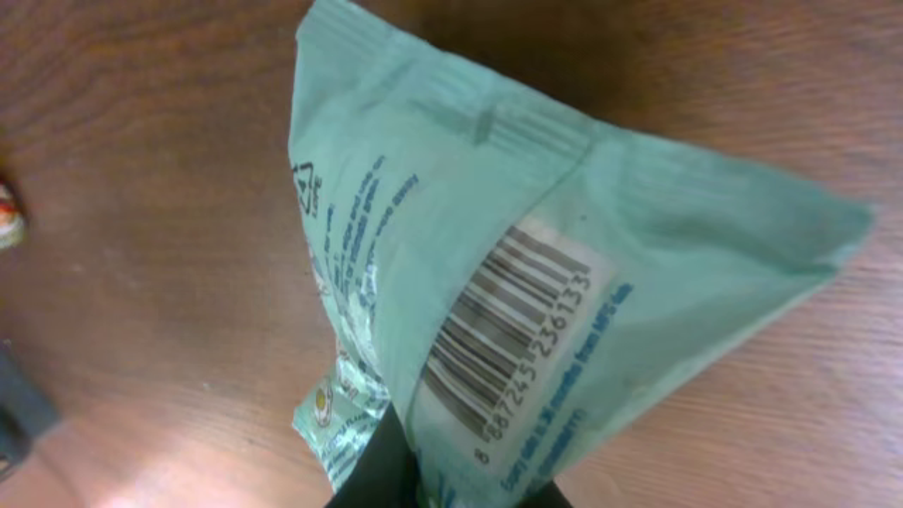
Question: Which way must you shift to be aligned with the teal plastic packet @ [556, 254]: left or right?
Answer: right

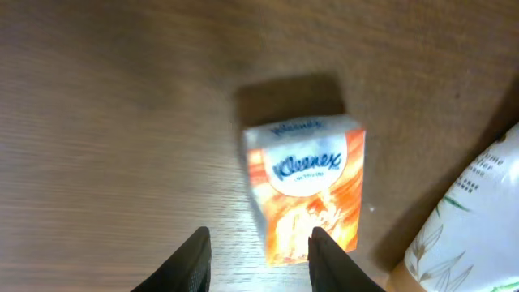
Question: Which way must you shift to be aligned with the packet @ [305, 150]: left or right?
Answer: right

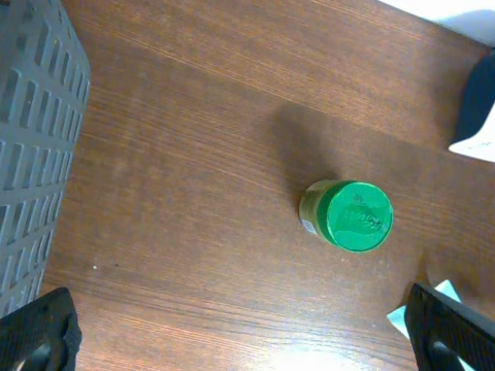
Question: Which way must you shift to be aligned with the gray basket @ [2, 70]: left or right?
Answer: left

